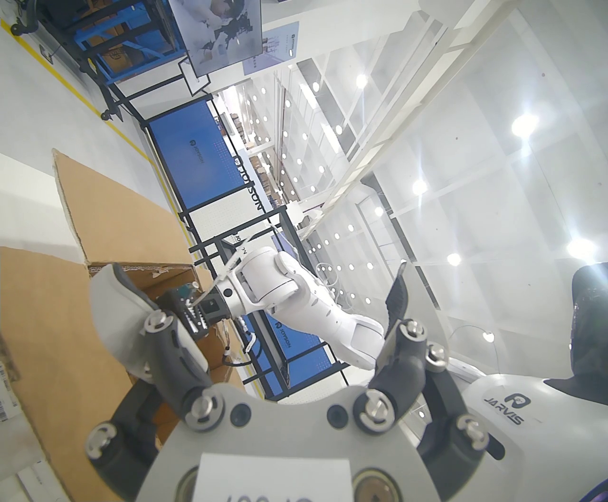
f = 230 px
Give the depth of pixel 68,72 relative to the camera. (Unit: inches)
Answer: around 68.6 inches
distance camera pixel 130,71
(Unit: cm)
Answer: around 240.9 centimeters
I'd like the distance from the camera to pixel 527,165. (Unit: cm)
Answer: around 319.0 centimeters
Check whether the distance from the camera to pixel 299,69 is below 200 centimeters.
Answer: nope
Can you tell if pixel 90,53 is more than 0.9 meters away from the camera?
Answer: yep
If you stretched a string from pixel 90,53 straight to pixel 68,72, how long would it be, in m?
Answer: around 0.260 meters
